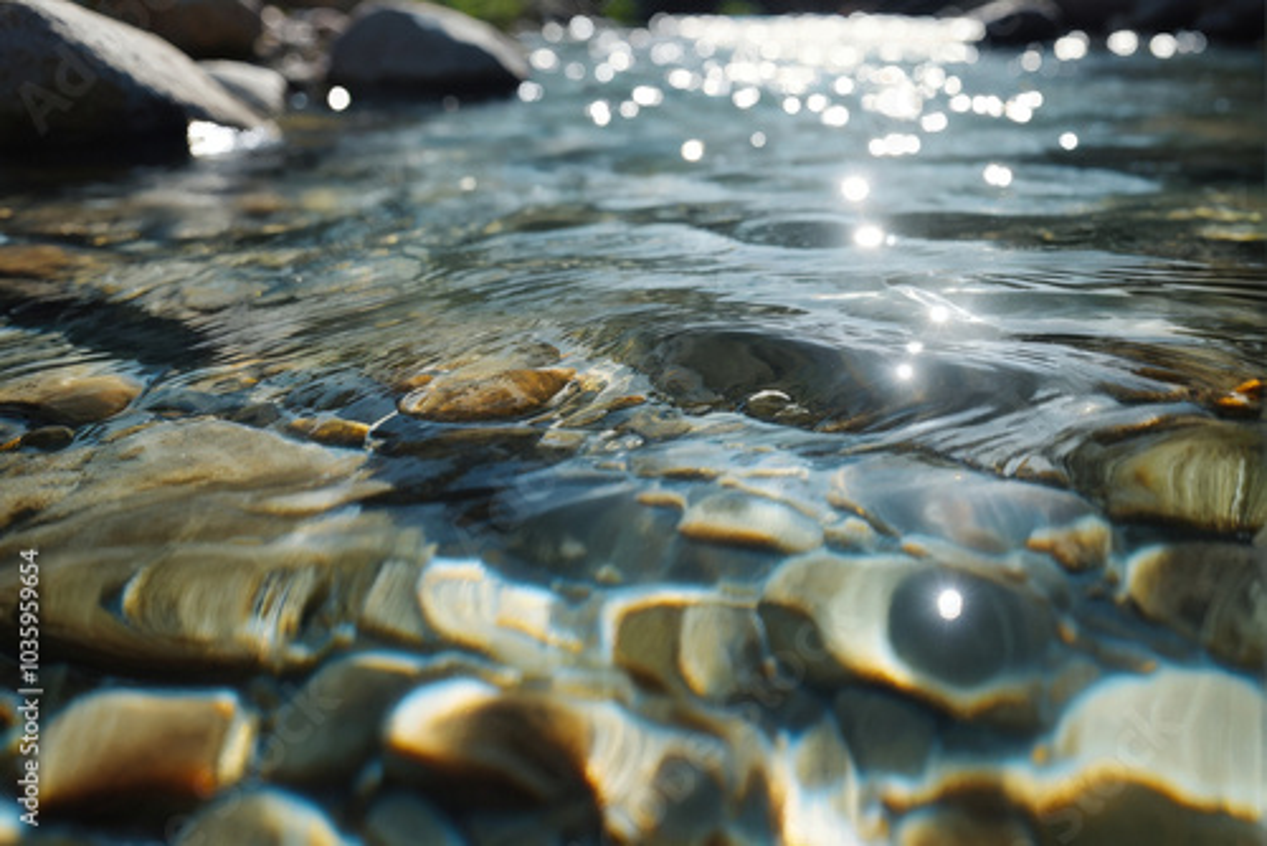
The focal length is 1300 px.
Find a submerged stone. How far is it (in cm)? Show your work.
Pixel: (918, 634)
Edges: (764, 596), (1083, 675)
Apparent span = √((1083 − 764)² + (675 − 596)²) = 329 px
Real span ≈ 12.6 cm
Distance = focal length × real span / apparent span = 1300 × 12.6 / 329 = 49.8 cm
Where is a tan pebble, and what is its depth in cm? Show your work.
Pixel: (143, 748)
Edges: (41, 758), (254, 733)
Apparent span = √((254 − 41)² + (758 − 733)²) = 214 px
Real span ≈ 7.7 cm
Distance = focal length × real span / apparent span = 1300 × 7.7 / 214 = 46.8 cm
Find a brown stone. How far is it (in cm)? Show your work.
Pixel: (485, 396)
Edges: (401, 406), (571, 378)
Apparent span = √((571 − 401)² + (406 − 378)²) = 172 px
Real span ≈ 9.1 cm
Distance = focal length × real span / apparent span = 1300 × 9.1 / 172 = 68.8 cm
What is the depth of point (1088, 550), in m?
0.531
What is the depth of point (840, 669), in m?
0.487
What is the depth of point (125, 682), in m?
0.491
